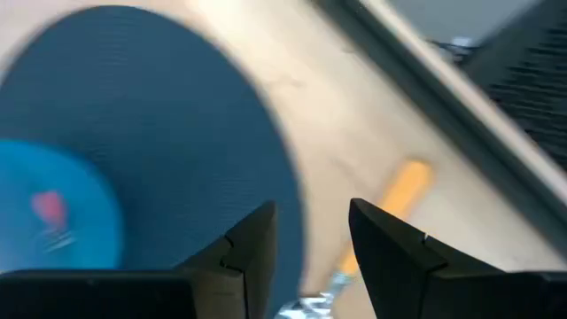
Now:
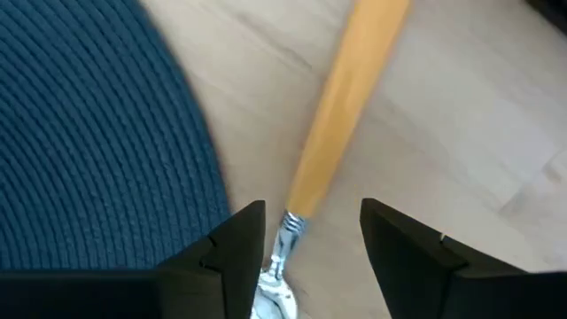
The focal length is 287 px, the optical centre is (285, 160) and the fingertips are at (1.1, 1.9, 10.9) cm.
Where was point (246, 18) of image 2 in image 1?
[340, 164]
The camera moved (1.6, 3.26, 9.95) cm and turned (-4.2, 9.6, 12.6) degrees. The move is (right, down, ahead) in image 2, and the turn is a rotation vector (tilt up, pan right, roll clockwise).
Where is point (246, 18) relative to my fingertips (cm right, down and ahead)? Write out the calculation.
In image 1: (340, 164)
Lens distortion: small
Corrected for the turn = (340, 164) rotated by (4.2, -9.6, -12.6) degrees = (289, 136)
Disparity in y = 136 - 18 = 118 px
Pixels from centre = 136 - 160 = -24 px
Depth = (focal length · move down - pixels from centre · move ahead) / disparity = (287 · 3.26 - (-24) · 9.95) / 118 = (935.62 - (-238.8)) / 118 = 1174.42 / 118 = 10.0 cm
Right of the camera = (x - centre x) · depth / focal length = (246 - 285) · 10.0 / 287 = -1.4 cm
Down from the camera = (y - centre y) · depth / focal length = (18 - 160) · 10.0 / 287 = -4.9 cm
Offset = (right, down, depth) - fingertips = (-1.4, -4.9, 10.0) - (1.1, 1.9, 10.9) = (-2.5, -6.8, -0.9) cm
If I closed now, would that point be between the fingertips? no
